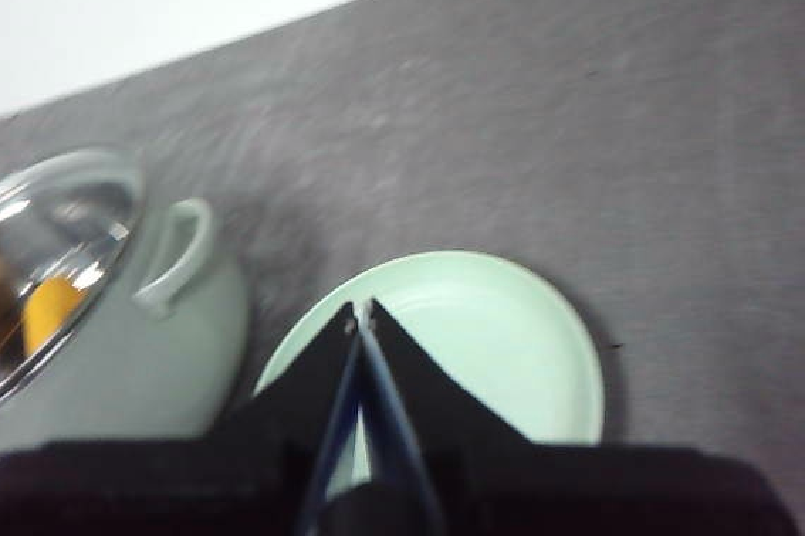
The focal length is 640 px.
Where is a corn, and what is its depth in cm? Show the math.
Position in the image: (50, 312)
Edges: (23, 337), (71, 283)
Size in pixels = sqrt((71 - 23)**2 + (337 - 283)**2) = 72 px
Actual size ~ 4.8 cm
Distance from the camera = focal length * actual size / size in pixels = 640 * 4.8 / 72 = 42.7 cm
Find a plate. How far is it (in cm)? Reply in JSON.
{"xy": [493, 339], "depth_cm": 36.8}
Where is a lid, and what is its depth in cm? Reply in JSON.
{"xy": [3, 246], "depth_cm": 47.1}
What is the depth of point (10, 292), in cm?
47.8
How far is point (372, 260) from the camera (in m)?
0.463
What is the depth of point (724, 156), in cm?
39.1
